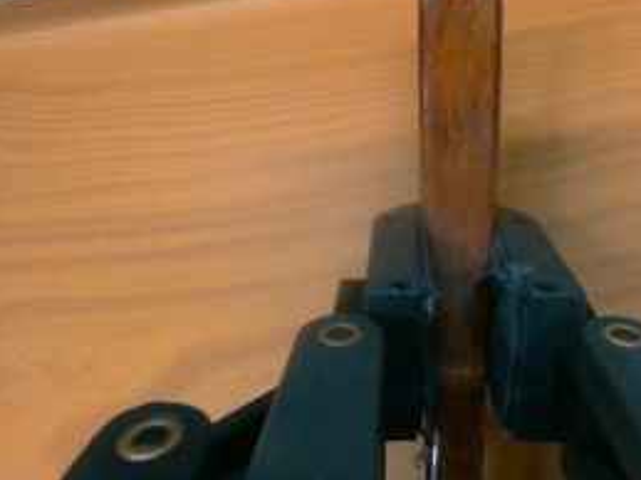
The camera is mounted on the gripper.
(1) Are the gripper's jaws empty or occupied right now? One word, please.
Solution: Occupied
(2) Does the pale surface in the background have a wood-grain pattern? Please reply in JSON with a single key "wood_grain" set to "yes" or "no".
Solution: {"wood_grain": "yes"}
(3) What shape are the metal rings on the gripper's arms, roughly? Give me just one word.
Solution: Round
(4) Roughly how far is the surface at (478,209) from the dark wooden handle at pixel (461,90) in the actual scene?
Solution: approximately 0.017 m
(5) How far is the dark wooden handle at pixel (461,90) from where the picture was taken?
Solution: approximately 0.072 m
